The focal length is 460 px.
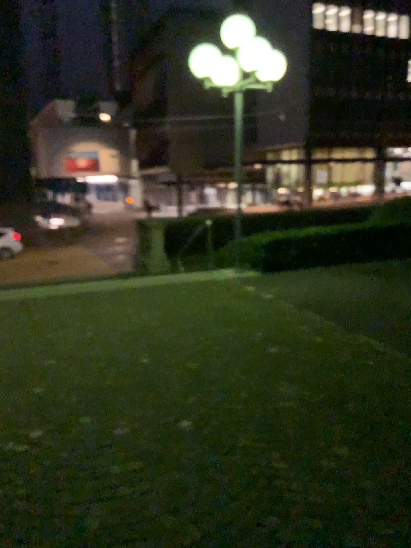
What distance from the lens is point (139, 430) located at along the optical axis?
9.83 ft

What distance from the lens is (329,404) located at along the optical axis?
3.26m

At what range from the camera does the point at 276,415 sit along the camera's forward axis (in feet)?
10.2

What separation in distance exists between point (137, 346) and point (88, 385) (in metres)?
0.95

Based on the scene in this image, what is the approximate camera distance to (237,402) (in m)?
3.33

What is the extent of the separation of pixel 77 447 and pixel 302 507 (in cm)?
137

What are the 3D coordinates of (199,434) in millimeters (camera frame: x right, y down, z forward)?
(-35, 1048, 2924)

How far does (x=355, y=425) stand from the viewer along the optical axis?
297 centimetres

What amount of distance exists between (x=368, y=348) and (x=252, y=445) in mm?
2011

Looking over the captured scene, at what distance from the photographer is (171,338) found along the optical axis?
15.9 ft

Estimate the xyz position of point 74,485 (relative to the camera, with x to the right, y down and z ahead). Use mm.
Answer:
(-682, 1145, 2443)

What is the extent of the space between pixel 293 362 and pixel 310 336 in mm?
747

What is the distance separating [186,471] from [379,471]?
40.9 inches

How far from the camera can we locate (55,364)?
417cm

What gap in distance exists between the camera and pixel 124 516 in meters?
2.21

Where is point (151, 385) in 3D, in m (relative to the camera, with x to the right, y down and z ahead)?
(-0.42, 0.93, 3.68)

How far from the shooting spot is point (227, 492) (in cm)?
236
